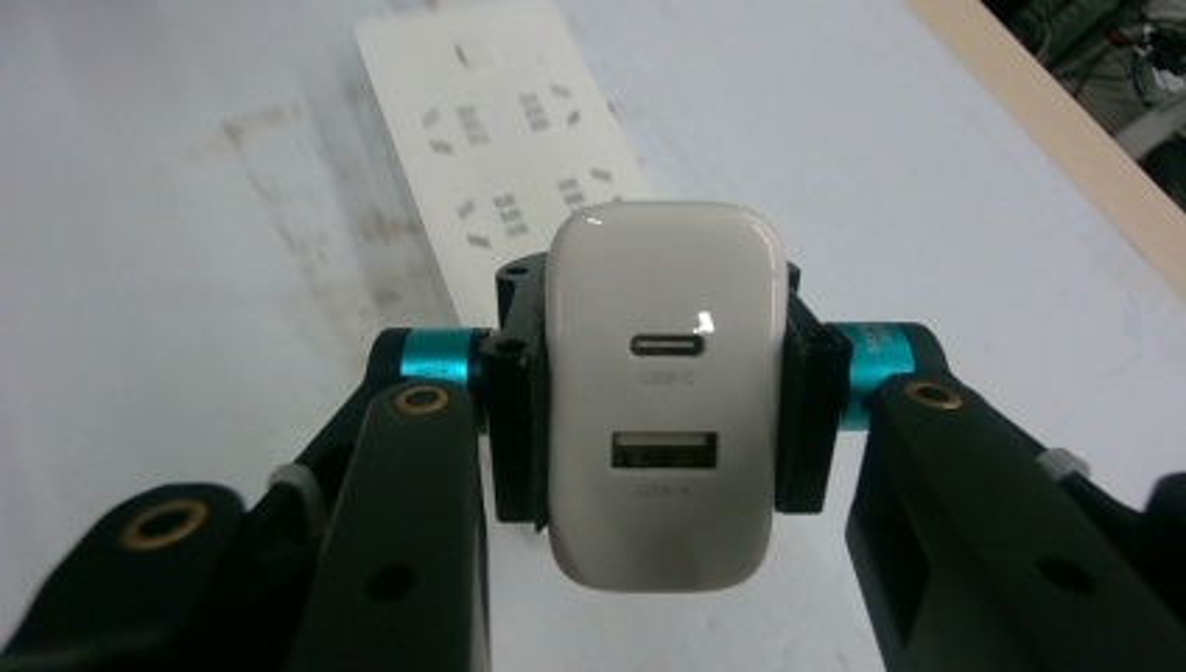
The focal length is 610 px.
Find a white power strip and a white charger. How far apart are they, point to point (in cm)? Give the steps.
White power strip: at (513, 147), depth ≈ 23.1 cm
White charger: at (664, 281), depth ≈ 9.1 cm
Offset in the image plane ≈ 7.5 cm
Depth offset = 23.1 - 9.1 = 14.0 cm
Total distance = √(offset in the image plane² + depth offset²) = √(7.5² + 14.0²) = 15.9 cm
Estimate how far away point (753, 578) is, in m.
0.21
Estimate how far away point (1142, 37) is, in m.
1.48
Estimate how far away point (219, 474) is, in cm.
19.7
